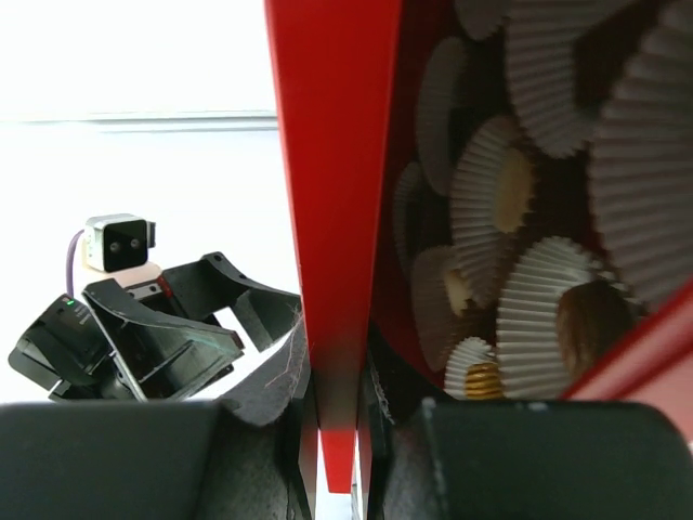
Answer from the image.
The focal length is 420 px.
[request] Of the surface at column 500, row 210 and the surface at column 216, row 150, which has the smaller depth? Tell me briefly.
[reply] Looks like the surface at column 500, row 210.
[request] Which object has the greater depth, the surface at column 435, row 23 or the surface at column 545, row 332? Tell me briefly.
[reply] Farther: the surface at column 435, row 23
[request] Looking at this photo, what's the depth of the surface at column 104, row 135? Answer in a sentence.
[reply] The camera is 28.1 in from the surface at column 104, row 135.
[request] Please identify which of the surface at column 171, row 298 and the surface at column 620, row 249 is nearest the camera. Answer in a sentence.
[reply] Pretty sure it's the surface at column 620, row 249.
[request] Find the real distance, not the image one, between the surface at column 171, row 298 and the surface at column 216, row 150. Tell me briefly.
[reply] Somewhere around 18.3 in.
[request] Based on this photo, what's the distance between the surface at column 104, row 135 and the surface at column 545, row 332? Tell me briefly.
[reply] Close to 30.4 in.
